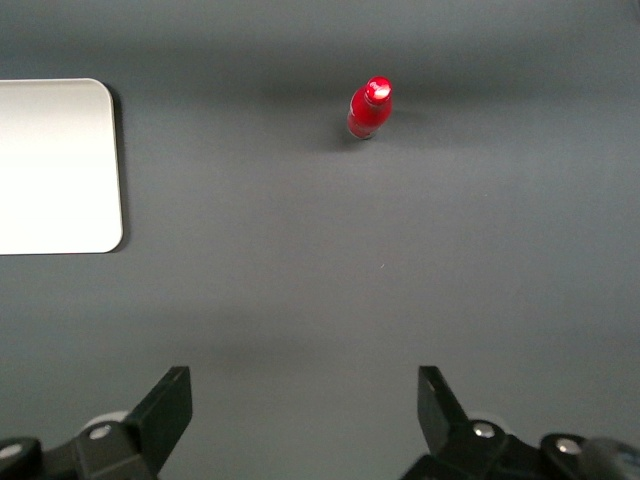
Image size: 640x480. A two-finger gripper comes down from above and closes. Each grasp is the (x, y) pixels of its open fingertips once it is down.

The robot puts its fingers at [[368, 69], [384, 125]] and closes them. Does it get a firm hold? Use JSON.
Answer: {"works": true}

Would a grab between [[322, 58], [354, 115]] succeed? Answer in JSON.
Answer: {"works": false, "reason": "misses"}

